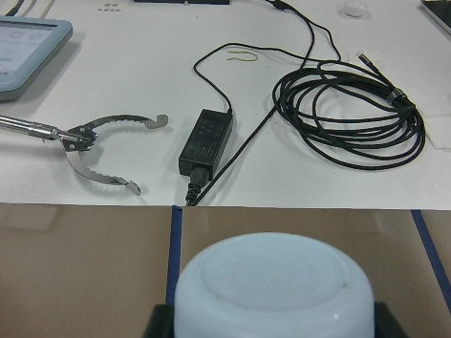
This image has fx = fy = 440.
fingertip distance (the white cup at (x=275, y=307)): 5.0 cm.
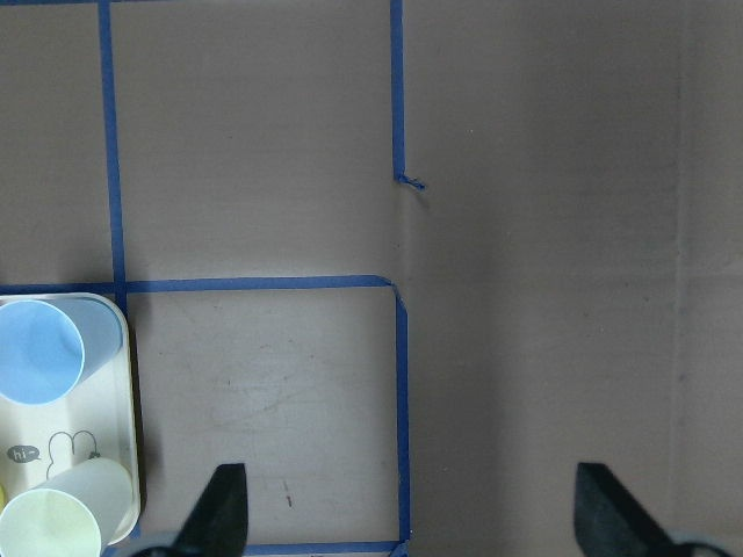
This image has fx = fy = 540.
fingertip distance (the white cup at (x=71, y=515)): 44.9 cm.
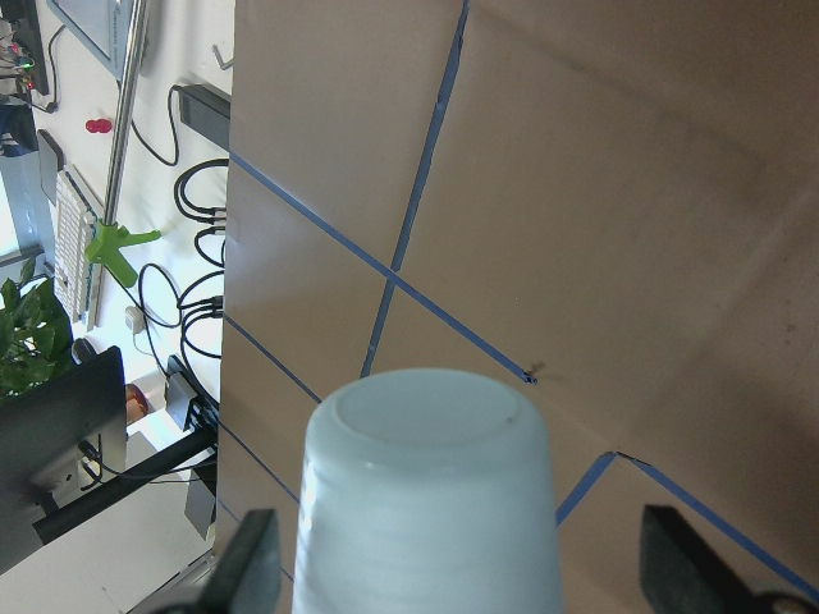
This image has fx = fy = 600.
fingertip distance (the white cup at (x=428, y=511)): 4.0 cm.
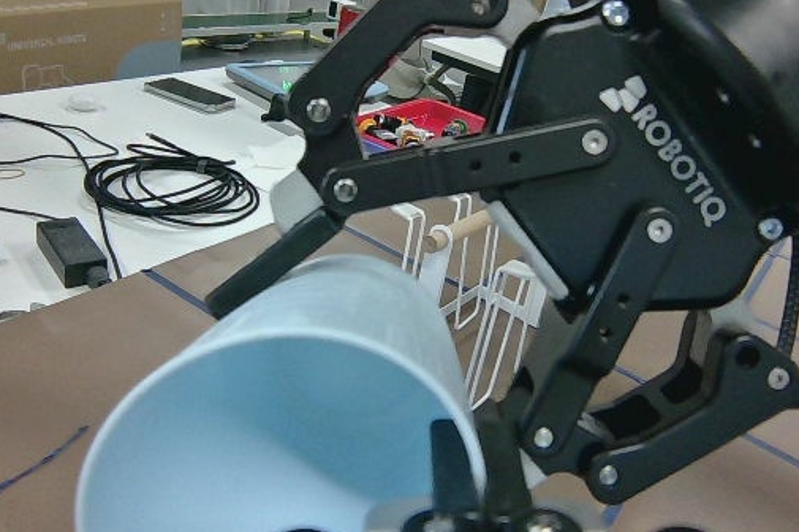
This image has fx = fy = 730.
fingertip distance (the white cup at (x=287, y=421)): 7.1 cm.
